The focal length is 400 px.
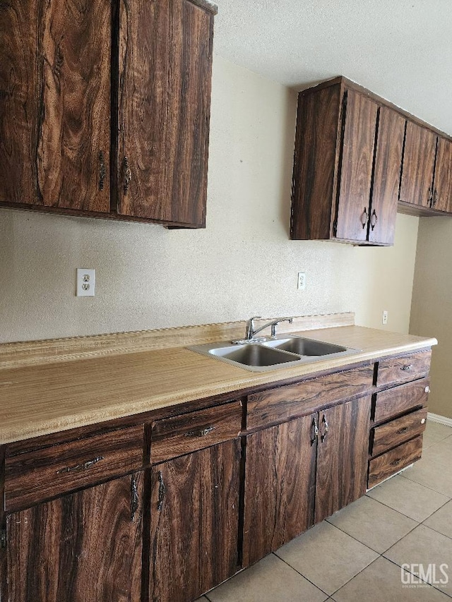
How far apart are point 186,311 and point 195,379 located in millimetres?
642

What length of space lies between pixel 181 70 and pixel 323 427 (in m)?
1.63

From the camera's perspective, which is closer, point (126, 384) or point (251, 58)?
point (126, 384)

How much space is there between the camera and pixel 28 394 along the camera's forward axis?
4.07 ft

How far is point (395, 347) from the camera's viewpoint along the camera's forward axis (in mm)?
2191

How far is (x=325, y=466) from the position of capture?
191 centimetres

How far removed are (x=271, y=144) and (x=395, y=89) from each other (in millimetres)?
773

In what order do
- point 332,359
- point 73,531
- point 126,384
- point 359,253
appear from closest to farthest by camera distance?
1. point 73,531
2. point 126,384
3. point 332,359
4. point 359,253

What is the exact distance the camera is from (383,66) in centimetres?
203

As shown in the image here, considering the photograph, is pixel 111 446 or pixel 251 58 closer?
pixel 111 446

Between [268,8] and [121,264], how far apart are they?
4.03ft

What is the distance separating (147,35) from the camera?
142cm

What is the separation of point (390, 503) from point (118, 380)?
1.80m

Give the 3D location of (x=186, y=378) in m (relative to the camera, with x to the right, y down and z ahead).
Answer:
(-0.15, 0.29, 1.48)

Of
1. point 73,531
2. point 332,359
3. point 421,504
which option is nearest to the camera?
point 73,531

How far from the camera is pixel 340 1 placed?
1.55 metres

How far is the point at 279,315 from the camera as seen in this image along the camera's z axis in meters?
2.48

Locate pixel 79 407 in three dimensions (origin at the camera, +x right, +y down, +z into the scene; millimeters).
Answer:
(-424, 309, 1149)

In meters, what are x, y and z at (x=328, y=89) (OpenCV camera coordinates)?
(0.57, -1.19, 2.23)

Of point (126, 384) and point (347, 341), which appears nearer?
point (126, 384)

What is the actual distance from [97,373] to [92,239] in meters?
0.59

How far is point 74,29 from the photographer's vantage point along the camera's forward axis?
4.17 ft

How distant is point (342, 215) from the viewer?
2279mm
